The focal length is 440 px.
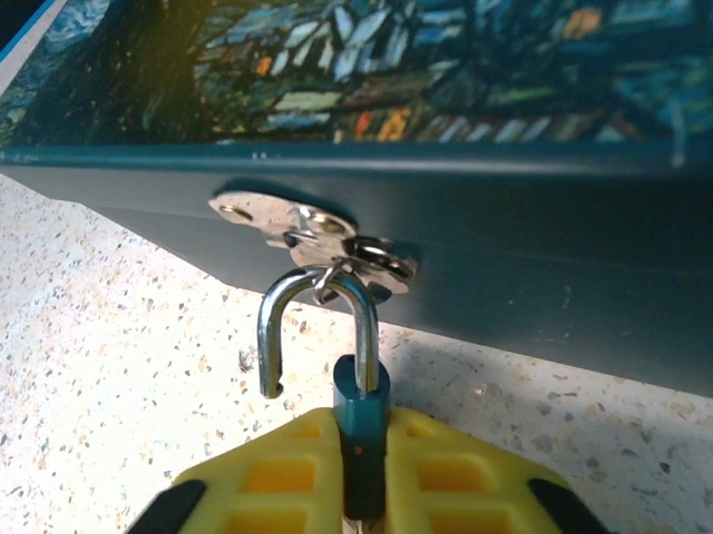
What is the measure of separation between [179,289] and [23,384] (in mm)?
84

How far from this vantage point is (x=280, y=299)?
0.079 metres

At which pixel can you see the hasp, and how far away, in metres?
(318, 231), 0.060 metres

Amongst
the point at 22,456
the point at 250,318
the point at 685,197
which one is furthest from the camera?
the point at 22,456

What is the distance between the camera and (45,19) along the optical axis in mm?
400

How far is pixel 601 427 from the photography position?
3.38 inches

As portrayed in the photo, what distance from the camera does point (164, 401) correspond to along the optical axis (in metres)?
0.140

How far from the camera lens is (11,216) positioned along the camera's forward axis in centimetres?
25.2

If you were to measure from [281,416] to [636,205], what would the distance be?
10.4 centimetres

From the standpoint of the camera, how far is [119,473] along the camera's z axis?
135mm

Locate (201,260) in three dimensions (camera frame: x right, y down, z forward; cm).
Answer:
(-4.5, -0.3, 12.4)

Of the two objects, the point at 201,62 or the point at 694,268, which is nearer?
the point at 694,268

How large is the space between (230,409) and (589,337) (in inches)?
3.86

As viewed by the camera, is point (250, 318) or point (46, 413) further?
point (46, 413)

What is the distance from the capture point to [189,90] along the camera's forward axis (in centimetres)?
6.6

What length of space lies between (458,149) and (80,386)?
0.173 meters

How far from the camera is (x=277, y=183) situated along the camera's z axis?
0.177ft

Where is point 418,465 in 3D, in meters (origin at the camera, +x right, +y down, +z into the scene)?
(0.010, 0.031, 0.070)
